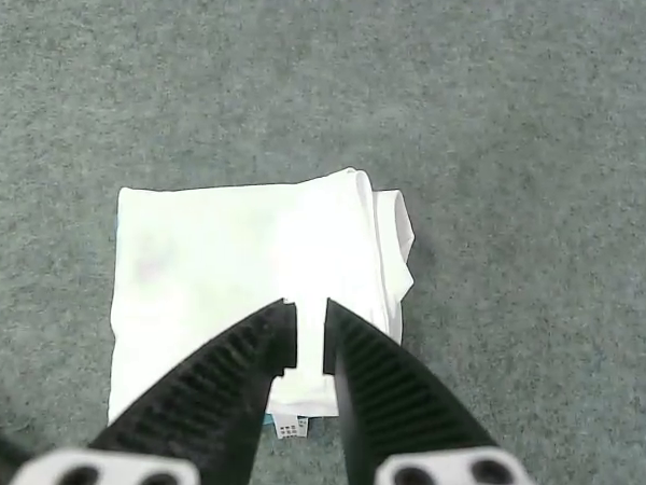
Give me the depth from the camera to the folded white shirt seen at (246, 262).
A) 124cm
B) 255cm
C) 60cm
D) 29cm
D
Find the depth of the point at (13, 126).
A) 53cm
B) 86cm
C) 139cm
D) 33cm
D
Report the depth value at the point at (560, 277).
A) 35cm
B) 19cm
A
